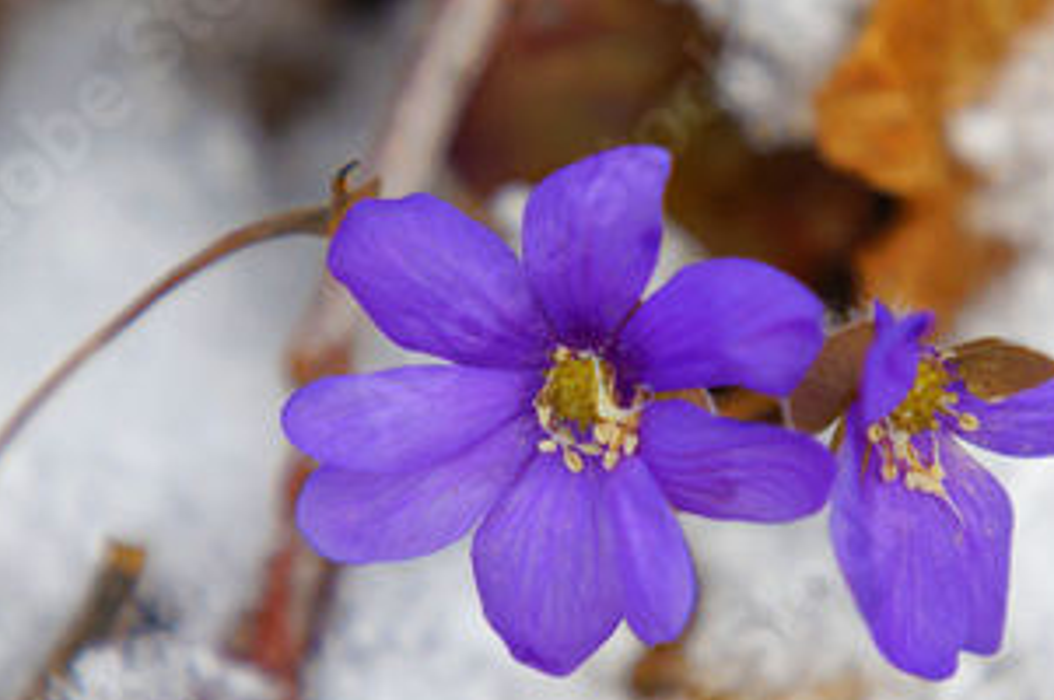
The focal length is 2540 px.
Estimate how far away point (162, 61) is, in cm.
14.9
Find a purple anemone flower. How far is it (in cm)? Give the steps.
Pixel: (558, 407)
Opposite edges: (285, 407), (824, 449)
Apparent size = sqrt((824 - 285)^2 + (449 - 407)^2) = 541 px
True size ≈ 2.3 cm
Distance from the camera = focal length * true size / apparent size = 2540 * 2.3 / 541 = 10.8 cm
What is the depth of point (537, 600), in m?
0.110
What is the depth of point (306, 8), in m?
0.149
